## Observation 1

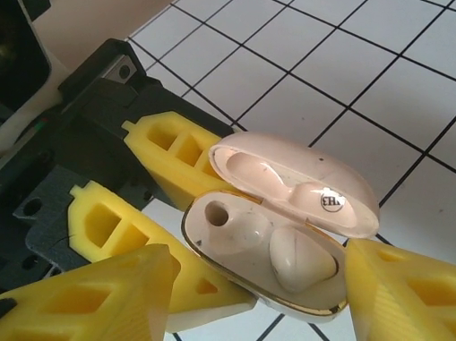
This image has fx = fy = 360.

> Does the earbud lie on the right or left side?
Right
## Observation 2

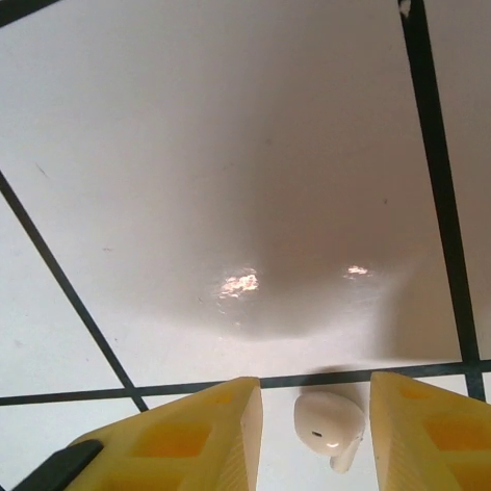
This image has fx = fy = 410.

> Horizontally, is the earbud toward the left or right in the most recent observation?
Right
